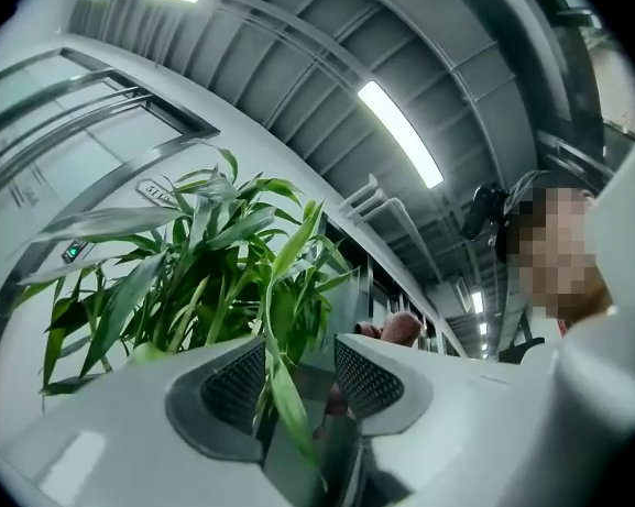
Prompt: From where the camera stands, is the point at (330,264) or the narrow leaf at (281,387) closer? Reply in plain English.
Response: The narrow leaf at (281,387) sits closer.

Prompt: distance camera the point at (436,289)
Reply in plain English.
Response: It's roughly 9 feet from the lens.

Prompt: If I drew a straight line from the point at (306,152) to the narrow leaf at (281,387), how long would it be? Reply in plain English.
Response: They're about 7 feet apart.

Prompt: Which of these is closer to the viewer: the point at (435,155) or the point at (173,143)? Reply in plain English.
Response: The point at (173,143) is closer to the camera.

